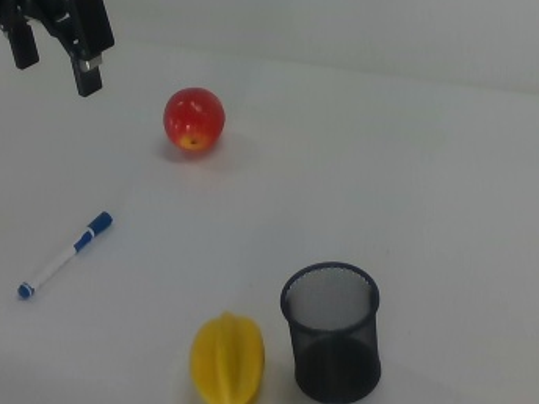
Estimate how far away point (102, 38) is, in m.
0.77
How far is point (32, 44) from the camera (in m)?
0.86
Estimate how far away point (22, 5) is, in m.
0.80
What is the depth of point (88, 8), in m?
0.76
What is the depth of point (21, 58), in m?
0.86
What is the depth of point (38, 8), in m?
0.78
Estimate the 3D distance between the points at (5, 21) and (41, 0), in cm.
7.4
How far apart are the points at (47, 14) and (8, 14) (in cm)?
5.9
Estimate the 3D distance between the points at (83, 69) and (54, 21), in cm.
4.7
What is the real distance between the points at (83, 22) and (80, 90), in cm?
7.2
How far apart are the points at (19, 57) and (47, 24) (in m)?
0.09
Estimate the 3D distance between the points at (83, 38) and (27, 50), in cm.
12.5
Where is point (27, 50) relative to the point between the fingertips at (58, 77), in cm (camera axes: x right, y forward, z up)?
-3.2, 2.1, 2.5
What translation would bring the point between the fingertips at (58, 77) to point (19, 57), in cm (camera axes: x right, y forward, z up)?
-3.8, 1.7, 1.9
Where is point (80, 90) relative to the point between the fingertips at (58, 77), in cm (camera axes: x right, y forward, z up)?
2.6, -4.0, -1.2
